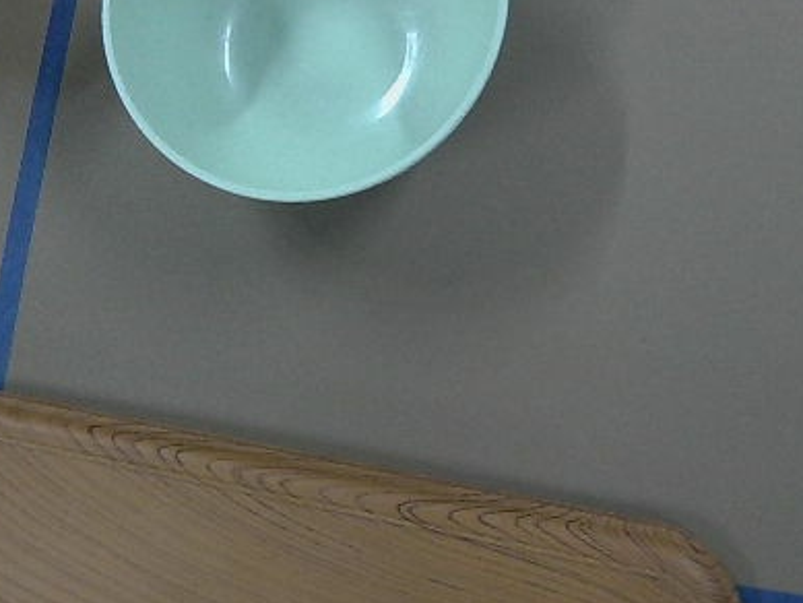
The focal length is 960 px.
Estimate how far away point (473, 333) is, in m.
0.34
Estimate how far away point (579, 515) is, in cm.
32.2
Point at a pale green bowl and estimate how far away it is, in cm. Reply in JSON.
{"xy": [304, 5], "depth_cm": 36.4}
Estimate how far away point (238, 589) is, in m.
0.33
